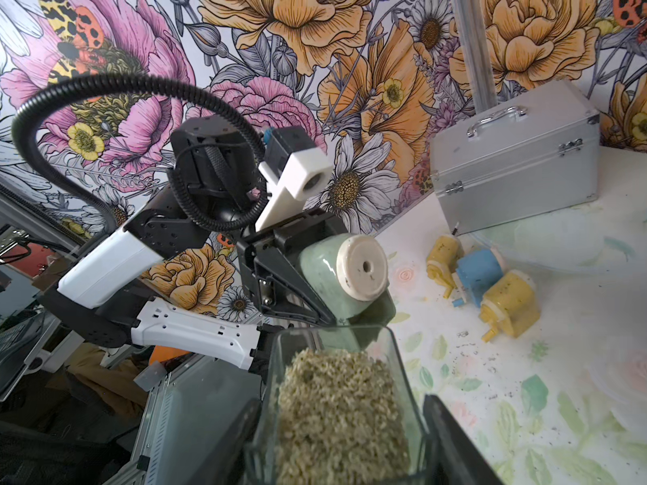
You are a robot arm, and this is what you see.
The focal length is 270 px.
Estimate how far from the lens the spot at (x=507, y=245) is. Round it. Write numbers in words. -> Fifty-one centimetres.
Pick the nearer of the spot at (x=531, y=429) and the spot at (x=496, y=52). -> The spot at (x=531, y=429).
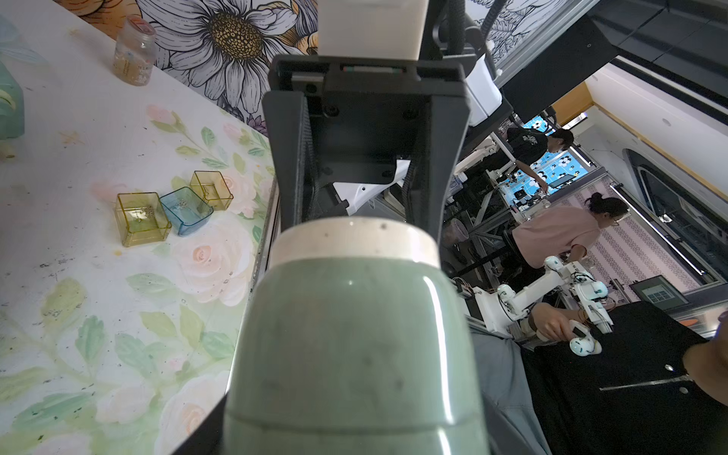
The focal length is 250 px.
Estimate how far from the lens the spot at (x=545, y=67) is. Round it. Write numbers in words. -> Sixty-seven centimetres.
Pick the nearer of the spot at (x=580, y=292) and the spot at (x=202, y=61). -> The spot at (x=202, y=61).
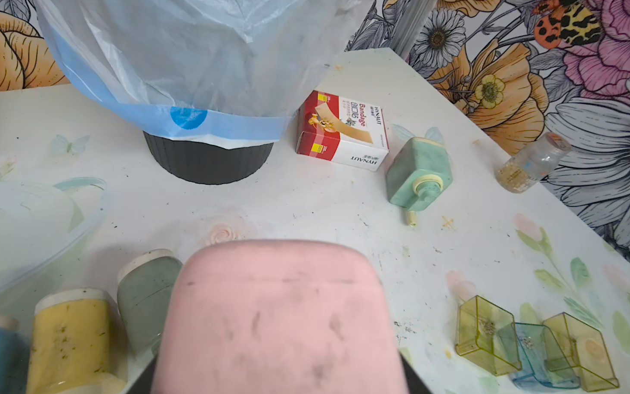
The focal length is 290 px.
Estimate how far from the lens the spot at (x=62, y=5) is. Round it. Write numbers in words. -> Twenty-two centimetres.
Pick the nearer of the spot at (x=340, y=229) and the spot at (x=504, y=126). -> The spot at (x=340, y=229).
